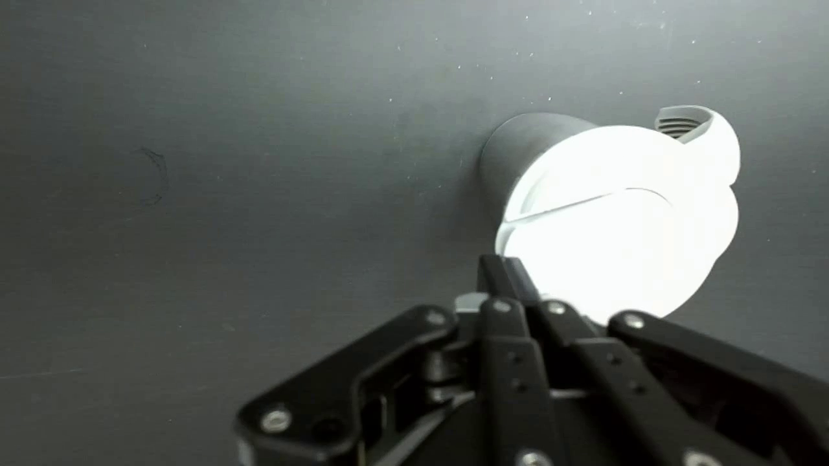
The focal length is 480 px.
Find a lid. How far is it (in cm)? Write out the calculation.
Pixel: (622, 233)
Opposite edges: (499, 222), (738, 210)
Span in pixels = sqrt((738 - 499)^2 + (222 - 210)^2) = 239 px
Actual span ≈ 9.3 cm
Distance = focal length * actual span / span in pixels = 480 * 9.3 / 239 = 18.7 cm
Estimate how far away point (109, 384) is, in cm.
53.5
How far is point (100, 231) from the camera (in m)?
0.484
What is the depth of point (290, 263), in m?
0.474
